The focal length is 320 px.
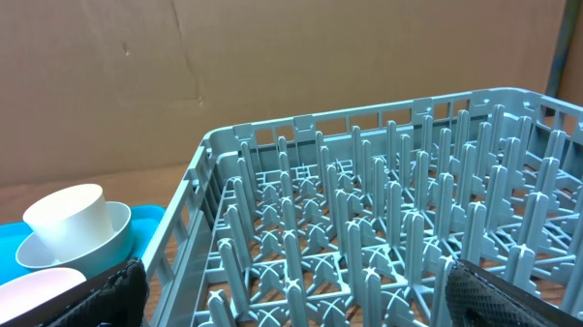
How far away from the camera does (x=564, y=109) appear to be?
39.3cm

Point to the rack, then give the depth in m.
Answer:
[376, 220], 0.387 m

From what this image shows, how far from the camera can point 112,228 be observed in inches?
15.87

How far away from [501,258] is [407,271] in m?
0.101

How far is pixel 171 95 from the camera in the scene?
0.582m

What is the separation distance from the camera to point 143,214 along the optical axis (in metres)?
0.468

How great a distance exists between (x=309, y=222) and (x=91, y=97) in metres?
0.475

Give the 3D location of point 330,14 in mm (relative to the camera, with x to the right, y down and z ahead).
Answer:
(66, -252, 523)

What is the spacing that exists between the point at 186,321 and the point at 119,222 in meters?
0.196

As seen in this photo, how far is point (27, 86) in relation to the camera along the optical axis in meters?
0.571

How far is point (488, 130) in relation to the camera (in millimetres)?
440

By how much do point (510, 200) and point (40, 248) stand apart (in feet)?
1.898

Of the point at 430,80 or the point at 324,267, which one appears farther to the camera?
the point at 430,80

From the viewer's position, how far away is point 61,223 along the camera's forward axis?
0.334 m

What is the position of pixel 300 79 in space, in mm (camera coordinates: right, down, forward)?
(17, -153, 573)

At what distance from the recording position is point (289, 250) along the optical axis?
25.2cm

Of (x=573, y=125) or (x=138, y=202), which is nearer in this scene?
(x=573, y=125)

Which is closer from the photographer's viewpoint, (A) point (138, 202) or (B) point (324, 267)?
(B) point (324, 267)
